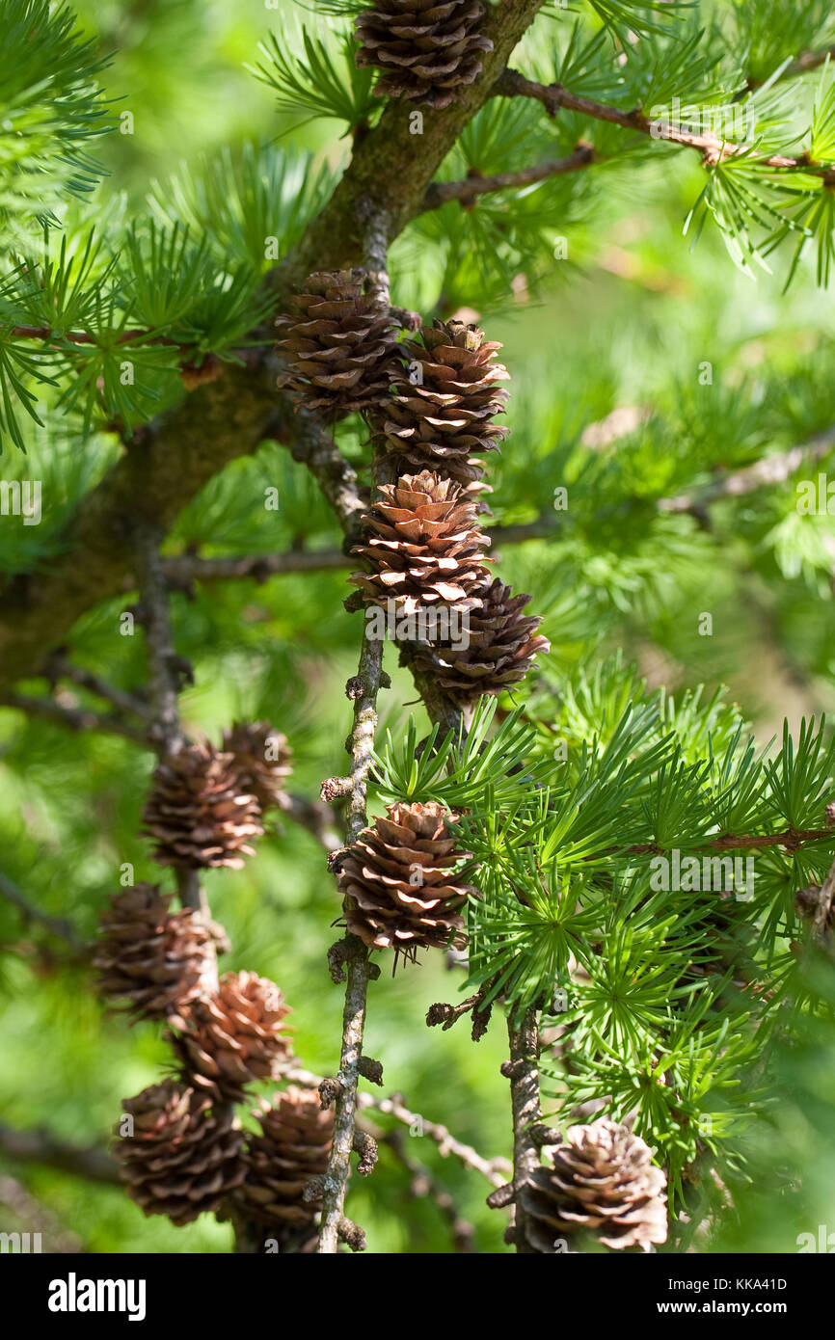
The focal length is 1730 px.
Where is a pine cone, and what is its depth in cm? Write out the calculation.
Pixel: (444, 402)
Edges: (429, 468), (463, 322)
Size in pixels = √((463 - 429)² + (468 - 322)²) = 150 px
Actual size ≈ 3.1 cm
Distance from the camera = focal length × actual size / size in pixels = 1730 × 3.1 / 150 = 35.8 cm
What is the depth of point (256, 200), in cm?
47.5
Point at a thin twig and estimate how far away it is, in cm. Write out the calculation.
Pixel: (351, 951)
Edges: (336, 1250), (367, 629)
Size in pixels = √((367 - 336)² + (1250 - 629)²) = 622 px
Actual size ≈ 11.8 cm
Distance from the camera = focal length × actual size / size in pixels = 1730 × 11.8 / 622 = 32.8 cm
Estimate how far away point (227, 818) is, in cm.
42.6
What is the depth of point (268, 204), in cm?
47.9
